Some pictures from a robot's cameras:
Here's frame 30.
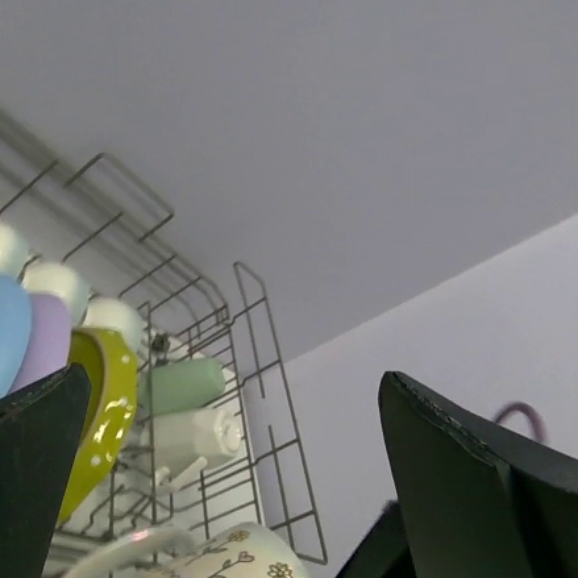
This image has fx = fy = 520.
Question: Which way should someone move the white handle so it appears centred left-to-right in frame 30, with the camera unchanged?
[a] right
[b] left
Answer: [a] right

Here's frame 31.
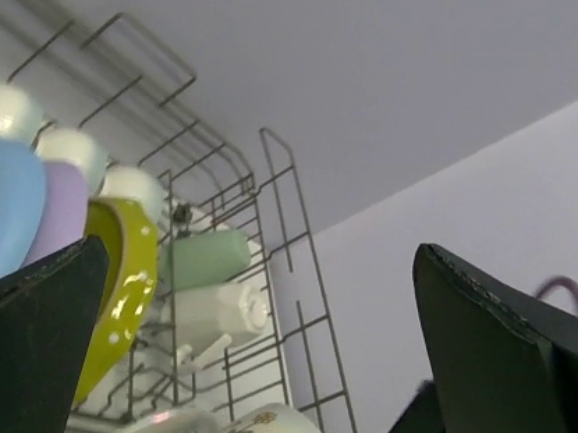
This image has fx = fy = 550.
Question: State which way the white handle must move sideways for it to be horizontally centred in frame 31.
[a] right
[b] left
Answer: [a] right

